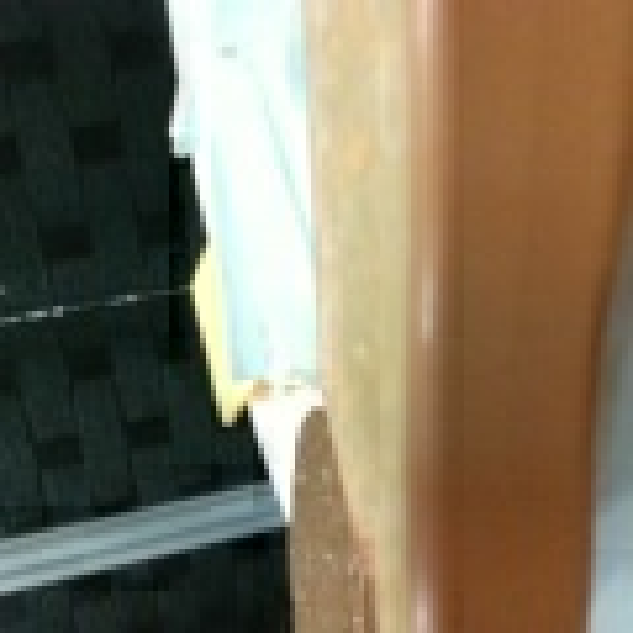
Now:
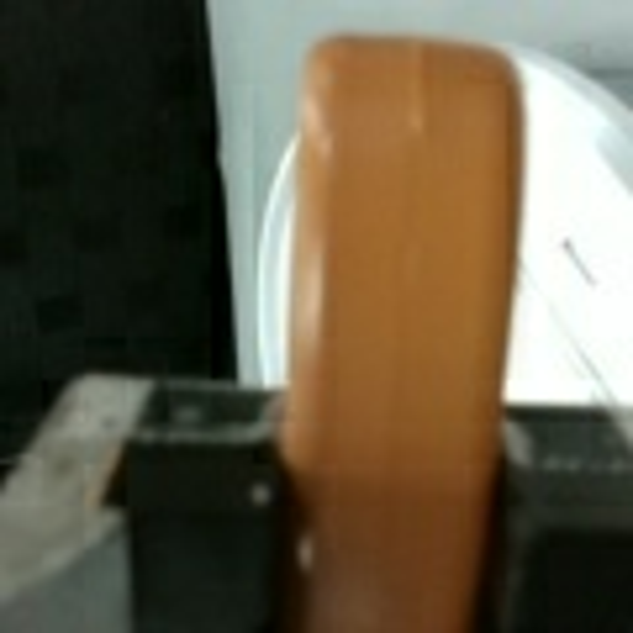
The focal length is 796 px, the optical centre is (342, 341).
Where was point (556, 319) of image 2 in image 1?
out of view
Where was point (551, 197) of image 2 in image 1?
out of view
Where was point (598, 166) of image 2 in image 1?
out of view
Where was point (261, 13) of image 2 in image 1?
out of view
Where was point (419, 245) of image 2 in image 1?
out of view
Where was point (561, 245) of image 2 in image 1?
out of view
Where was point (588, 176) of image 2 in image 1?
out of view
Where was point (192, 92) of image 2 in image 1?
out of view
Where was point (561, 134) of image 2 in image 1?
out of view
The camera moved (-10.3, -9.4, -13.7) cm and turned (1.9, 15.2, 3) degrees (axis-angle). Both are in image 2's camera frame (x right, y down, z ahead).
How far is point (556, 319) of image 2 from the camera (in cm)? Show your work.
Match in image 1: out of view, so can't triangulate
Depth by eye ≈ 24.2 cm
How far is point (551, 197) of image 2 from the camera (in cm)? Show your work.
Match in image 1: out of view, so can't triangulate
Depth by eye ≈ 23.7 cm
